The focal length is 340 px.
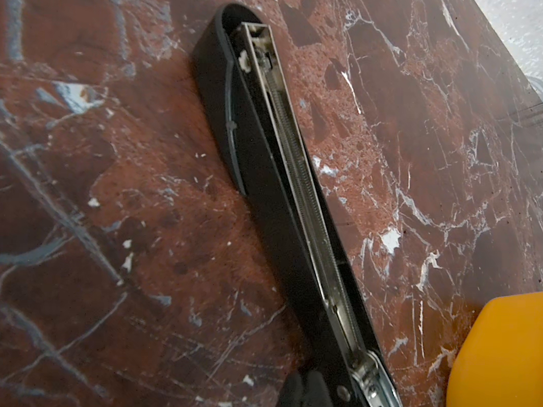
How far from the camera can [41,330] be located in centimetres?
9.9

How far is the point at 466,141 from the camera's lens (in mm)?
323

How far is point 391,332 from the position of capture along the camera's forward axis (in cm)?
18.9

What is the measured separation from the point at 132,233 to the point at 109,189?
15mm

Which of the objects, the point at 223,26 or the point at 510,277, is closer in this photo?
the point at 223,26

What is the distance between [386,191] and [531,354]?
0.12 m

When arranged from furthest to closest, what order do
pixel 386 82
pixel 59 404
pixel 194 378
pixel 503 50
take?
pixel 503 50
pixel 386 82
pixel 194 378
pixel 59 404

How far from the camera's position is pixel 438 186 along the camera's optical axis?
0.26 metres

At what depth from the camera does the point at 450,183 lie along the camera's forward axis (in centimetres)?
27.9

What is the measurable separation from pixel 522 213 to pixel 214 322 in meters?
0.42

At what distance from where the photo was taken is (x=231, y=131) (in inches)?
5.33

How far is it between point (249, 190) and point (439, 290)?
0.17m

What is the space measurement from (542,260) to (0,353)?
0.52 m

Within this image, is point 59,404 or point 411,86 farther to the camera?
point 411,86

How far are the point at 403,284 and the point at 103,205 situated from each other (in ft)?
0.56

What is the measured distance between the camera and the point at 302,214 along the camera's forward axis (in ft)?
0.43

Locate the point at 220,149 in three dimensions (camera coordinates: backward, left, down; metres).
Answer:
(-0.143, 0.020, -0.021)

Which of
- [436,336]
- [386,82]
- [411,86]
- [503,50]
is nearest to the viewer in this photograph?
[436,336]

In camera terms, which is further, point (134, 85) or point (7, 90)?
point (134, 85)

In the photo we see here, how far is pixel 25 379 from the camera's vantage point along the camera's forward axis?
95mm

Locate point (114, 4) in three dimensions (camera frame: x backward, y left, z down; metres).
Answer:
(-0.131, 0.057, -0.068)

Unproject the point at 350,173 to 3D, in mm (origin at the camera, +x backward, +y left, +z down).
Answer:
(-196, -47, -16)

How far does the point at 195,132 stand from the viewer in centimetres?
14.0
